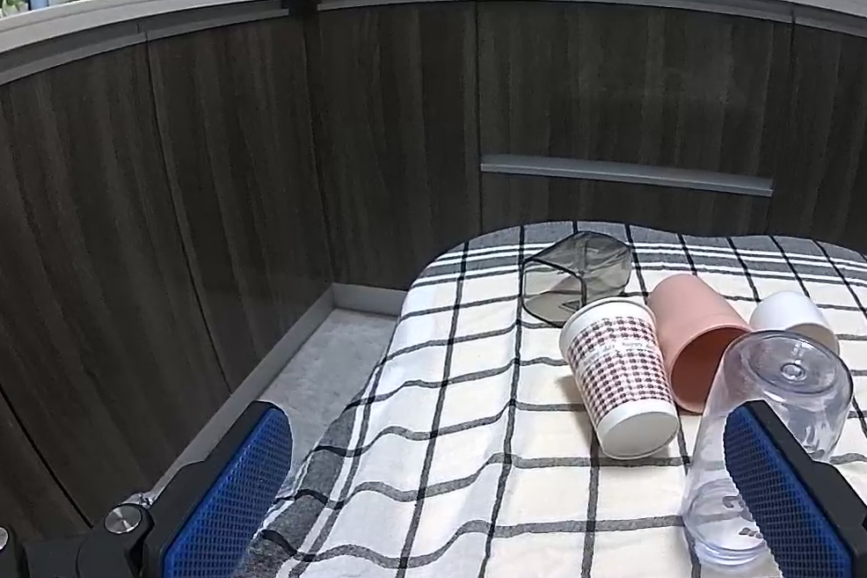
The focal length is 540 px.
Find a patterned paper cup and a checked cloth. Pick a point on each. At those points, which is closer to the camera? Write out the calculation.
Patterned paper cup: at (620, 375), depth ~ 32.6 cm
Checked cloth: at (497, 537), depth ~ 27.5 cm
Compare the depths: 27.5 < 32.6
Closer: checked cloth
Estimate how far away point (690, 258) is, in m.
0.58
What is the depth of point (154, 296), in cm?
71.2
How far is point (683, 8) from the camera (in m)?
0.87
